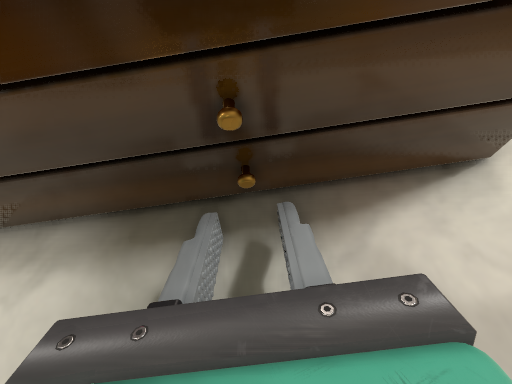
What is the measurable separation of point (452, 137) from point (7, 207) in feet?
1.032

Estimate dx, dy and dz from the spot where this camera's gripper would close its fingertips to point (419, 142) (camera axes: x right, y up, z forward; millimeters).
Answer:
(112, 51, 6)

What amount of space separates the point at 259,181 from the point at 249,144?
43 millimetres

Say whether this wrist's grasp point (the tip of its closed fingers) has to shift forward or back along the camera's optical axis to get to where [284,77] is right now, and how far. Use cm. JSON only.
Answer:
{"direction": "back", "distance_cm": 4.8}

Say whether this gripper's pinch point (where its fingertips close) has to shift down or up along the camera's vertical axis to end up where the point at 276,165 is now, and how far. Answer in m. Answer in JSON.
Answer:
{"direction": "up", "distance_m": 0.037}

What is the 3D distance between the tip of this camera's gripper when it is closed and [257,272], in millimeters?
39

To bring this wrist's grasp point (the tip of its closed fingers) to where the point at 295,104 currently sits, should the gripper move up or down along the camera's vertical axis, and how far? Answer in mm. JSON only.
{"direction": "up", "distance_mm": 63}

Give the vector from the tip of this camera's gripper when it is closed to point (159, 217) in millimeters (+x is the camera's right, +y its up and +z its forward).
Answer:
(-73, -2, 41)

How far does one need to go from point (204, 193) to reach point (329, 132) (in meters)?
0.102

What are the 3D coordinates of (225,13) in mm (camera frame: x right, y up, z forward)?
(-11, 63, 90)

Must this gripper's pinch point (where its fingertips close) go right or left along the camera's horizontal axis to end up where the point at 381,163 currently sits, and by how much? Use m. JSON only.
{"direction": "right", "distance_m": 0.096}

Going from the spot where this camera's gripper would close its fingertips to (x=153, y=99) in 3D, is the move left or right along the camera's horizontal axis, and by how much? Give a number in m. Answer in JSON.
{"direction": "left", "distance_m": 0.043}

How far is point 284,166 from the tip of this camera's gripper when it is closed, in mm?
46

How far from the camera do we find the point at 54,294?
0.184 m

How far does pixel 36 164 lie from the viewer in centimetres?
14.9

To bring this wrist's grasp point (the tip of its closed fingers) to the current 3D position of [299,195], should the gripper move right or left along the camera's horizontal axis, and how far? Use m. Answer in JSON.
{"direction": "right", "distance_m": 0.038}

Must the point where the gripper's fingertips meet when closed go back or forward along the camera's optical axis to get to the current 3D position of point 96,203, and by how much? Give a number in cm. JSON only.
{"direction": "forward", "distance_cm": 3.1}

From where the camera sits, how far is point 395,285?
70mm

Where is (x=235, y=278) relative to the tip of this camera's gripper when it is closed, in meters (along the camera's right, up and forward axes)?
(-0.010, -0.041, 0.012)

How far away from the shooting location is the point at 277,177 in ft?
0.621
